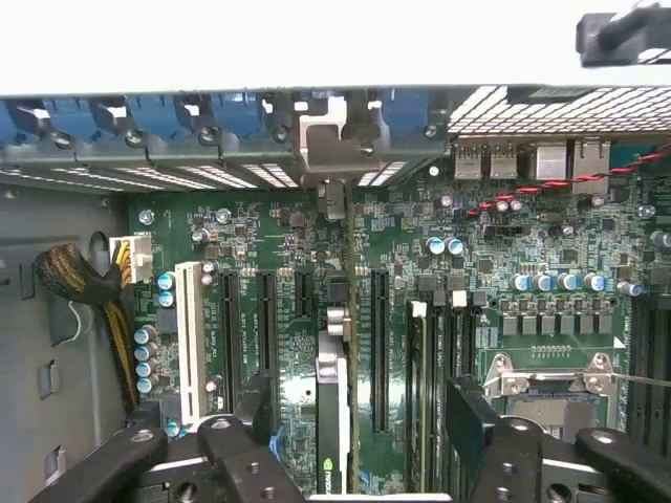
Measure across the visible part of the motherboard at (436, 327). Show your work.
Real size ≈ 27.7 cm
Edge pixels: (136, 327), (631, 327)
Apparent size = 631 - 136 = 495 px
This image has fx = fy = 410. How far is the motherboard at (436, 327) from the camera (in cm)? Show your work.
Distance from the camera = focal length × real size / apparent size = 410 × 27.7 / 495 = 22.9 cm
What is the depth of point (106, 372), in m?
0.213
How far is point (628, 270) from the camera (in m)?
0.224
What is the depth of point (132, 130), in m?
0.112
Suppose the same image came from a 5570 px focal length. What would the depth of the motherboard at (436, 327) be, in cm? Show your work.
Distance from the camera = focal length × real size / apparent size = 5570 × 27.7 / 495 = 311.7 cm
